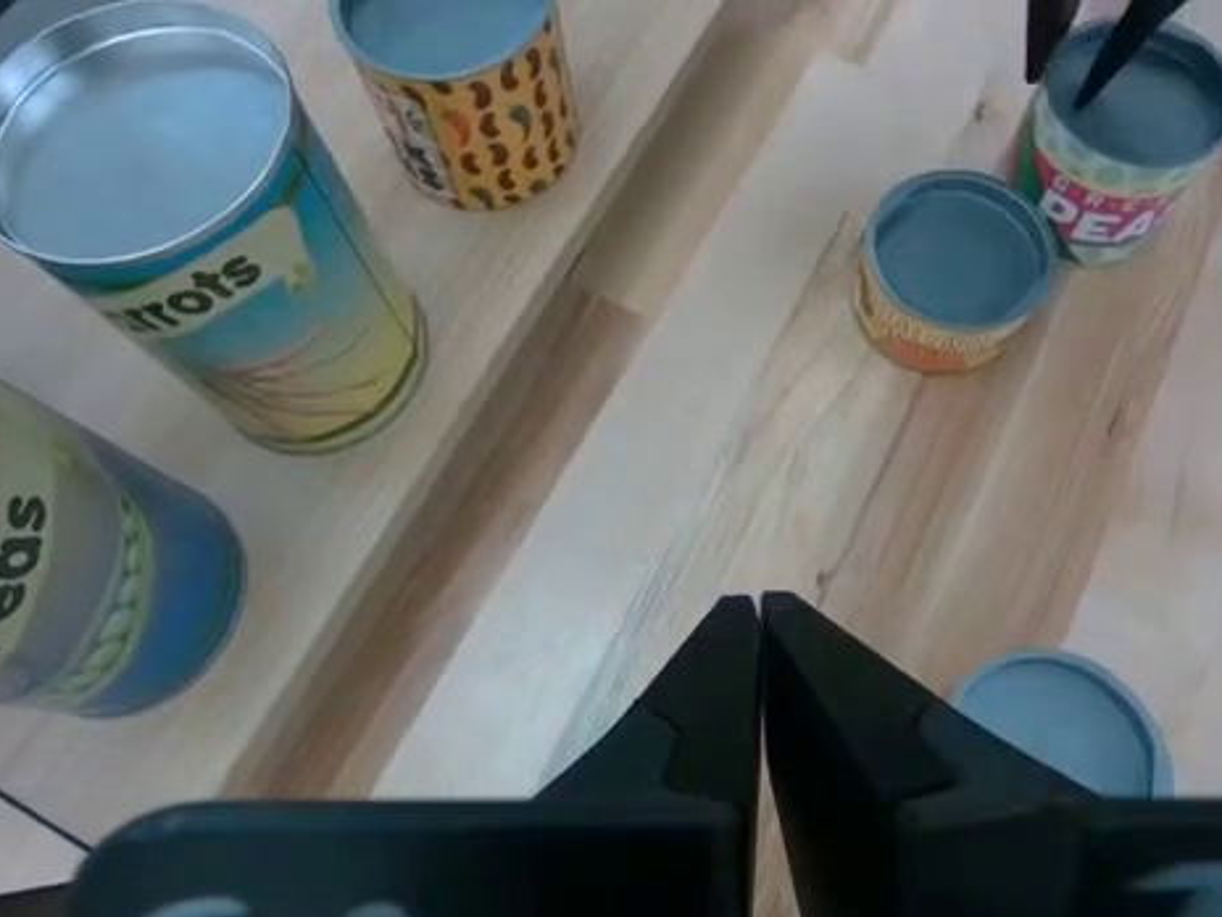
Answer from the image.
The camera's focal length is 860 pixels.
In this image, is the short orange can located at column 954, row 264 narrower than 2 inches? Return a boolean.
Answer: False
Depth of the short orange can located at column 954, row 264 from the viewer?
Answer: 29.5 centimetres.
